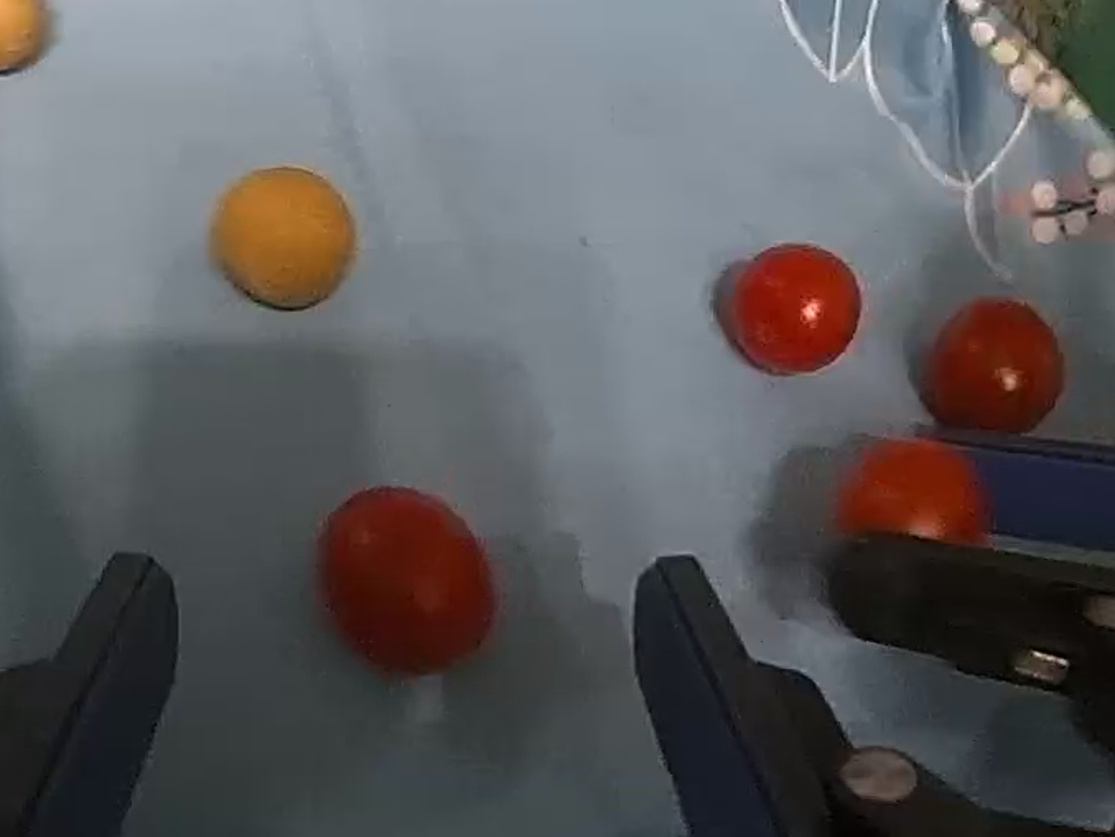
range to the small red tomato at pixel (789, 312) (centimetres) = 19
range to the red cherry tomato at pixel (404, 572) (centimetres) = 14
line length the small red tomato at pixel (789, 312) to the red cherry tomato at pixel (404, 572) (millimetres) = 96
